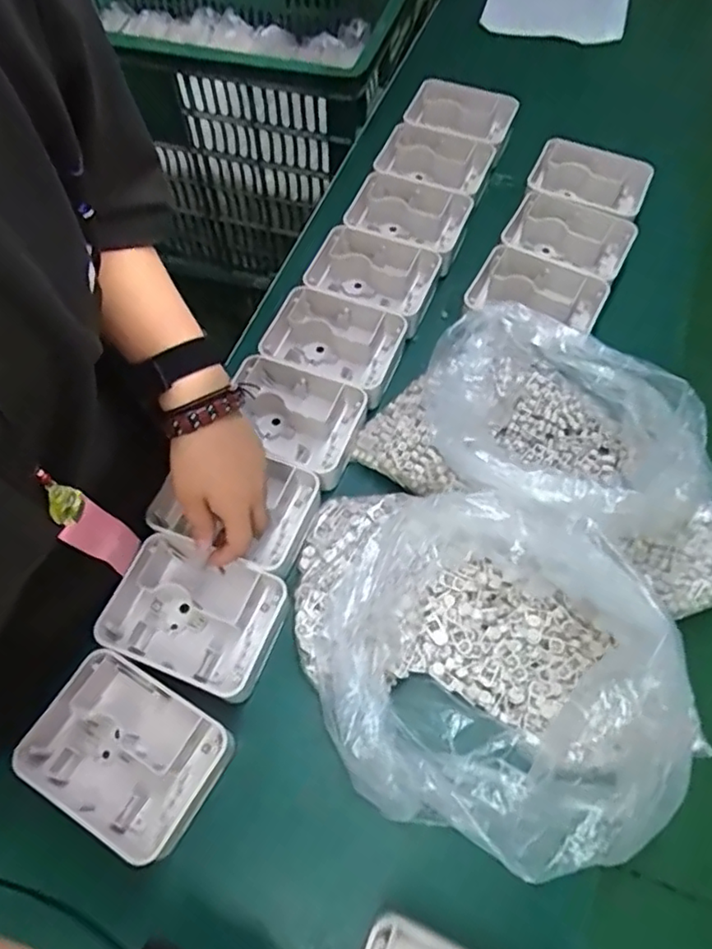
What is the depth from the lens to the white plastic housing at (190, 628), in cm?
50.7
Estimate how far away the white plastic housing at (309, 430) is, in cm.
60.1
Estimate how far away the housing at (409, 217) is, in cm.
72.3
